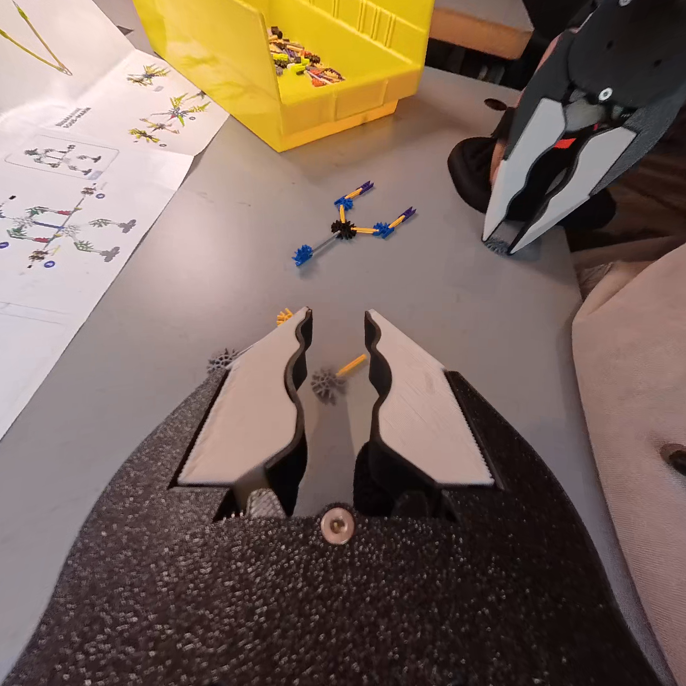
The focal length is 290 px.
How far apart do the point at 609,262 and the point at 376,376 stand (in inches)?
11.52

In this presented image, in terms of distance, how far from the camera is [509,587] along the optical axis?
4.5cm

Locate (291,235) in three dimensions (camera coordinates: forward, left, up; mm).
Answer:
(248, 44, 92)

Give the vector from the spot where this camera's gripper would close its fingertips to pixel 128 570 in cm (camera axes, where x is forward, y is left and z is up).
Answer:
(-10.3, 3.7, -5.4)

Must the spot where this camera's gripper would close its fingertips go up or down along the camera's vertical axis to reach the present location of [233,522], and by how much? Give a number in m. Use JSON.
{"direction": "down", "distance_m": 0.047}

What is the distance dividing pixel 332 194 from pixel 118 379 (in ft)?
0.770

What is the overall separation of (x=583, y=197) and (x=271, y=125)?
0.919 feet

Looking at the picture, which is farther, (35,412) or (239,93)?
(239,93)

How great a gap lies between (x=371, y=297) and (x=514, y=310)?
0.398ft

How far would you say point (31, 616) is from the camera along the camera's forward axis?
0.394 feet

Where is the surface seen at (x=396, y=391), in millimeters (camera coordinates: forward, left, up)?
(87, -16, -15)

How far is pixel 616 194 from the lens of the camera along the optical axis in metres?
1.778

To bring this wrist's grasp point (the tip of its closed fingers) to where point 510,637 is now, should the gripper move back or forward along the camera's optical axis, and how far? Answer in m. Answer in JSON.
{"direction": "back", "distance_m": 0.112}

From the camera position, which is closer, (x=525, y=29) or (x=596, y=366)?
(x=596, y=366)

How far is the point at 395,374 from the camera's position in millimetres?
94

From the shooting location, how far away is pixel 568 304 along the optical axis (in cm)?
25.1

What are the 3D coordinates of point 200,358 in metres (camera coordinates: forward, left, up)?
(0.185, 0.092, -0.010)

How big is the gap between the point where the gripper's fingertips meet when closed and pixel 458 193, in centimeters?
24.8

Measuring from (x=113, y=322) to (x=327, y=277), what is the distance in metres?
0.149

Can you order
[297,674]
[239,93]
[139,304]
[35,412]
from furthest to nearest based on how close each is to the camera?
[239,93], [139,304], [35,412], [297,674]

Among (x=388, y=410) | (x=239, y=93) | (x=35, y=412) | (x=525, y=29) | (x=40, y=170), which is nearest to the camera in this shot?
(x=388, y=410)

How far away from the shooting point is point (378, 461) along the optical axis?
0.245ft

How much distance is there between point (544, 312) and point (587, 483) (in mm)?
132

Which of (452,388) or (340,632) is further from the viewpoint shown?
(452,388)

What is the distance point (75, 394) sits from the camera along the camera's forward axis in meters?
0.164

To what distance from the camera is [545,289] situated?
0.841ft

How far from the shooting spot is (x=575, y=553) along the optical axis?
0.171 feet
